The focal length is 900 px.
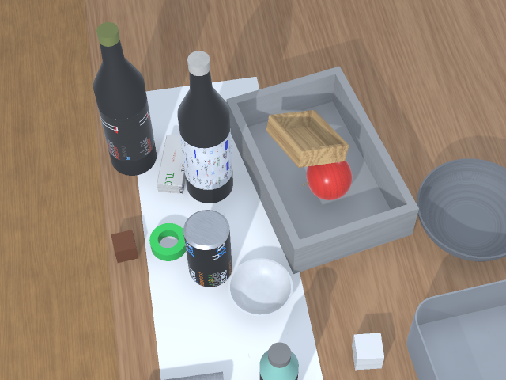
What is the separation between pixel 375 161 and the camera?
1429 millimetres

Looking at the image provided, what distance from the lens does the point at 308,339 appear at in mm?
1313

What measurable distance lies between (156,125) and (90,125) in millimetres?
1122

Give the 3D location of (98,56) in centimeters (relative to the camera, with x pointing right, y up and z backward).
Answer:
(-27.8, 24.0, -162.1)

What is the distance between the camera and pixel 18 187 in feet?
8.18

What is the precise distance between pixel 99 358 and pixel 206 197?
0.93 m

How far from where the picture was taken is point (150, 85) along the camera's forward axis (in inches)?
62.27

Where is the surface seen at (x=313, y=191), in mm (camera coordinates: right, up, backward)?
(95, -3, -1412)

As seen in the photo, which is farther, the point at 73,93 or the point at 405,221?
the point at 73,93

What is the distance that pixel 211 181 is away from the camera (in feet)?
4.57

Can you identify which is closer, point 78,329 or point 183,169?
point 183,169

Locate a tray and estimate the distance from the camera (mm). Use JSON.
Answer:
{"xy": [307, 138], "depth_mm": 1427}

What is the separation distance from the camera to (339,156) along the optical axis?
1382 mm

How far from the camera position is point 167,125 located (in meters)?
1.53

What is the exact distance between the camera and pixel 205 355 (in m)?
1.30

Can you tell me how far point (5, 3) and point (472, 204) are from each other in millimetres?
1946

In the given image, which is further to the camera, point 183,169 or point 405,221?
point 183,169

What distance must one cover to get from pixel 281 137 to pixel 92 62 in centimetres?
42.7
